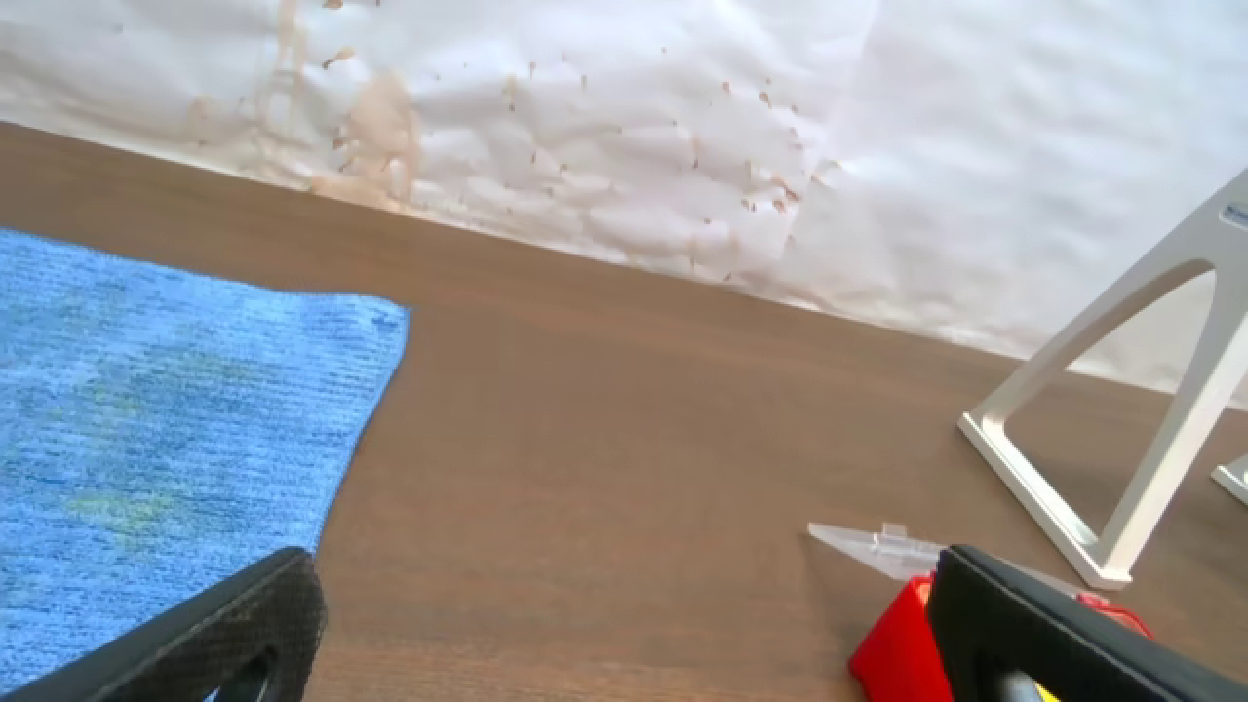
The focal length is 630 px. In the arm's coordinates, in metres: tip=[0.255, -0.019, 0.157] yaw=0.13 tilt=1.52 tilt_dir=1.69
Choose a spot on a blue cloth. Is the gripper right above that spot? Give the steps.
Blue cloth: pixel (192, 383)
Going straight down, the gripper lands: below the picture
Gap right in the picture ≈ -0.194 m
Gap up in the picture ≈ 0.195 m
Picture right, in the arm's axes = (cos(yaw), sin(yaw)) = (cos(0.13), sin(0.13)) = (0.992, 0.130)
Picture up, in the arm's axes = (-sin(yaw), cos(yaw)) = (-0.130, 0.992)
Move = gap right × picture right + gap up × picture up = -0.194 × (0.992, 0.130) + 0.195 × (-0.130, 0.992) = (-0.218, 0.168) m
Goal = tip + move = (0.255, -0.019) + (-0.218, 0.168) = (0.037, 0.149) m
Length of the move = √((-0.218)² + 0.168²) = 0.275 m
Lined up (within 0.02 m)? 0.275 ≥ 0.02, so no
